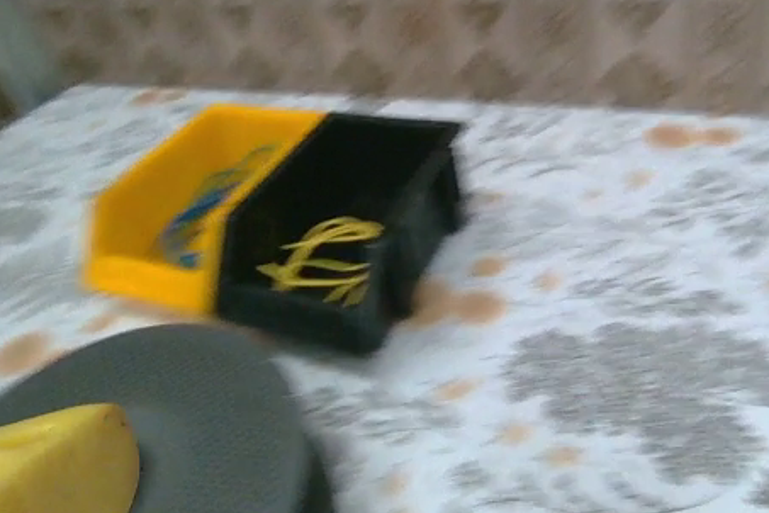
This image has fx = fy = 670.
Query: If you want to line up with the black bin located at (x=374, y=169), is it a left or a right move?
Result: Left
Query: In 3D, how far are the fingertips from the spool? No need to be exact.
Result: 0.23 meters
Query: Forward gap along the approach axis between gripper tips and the black bin? No need to be exact.
Result: 0.42 meters
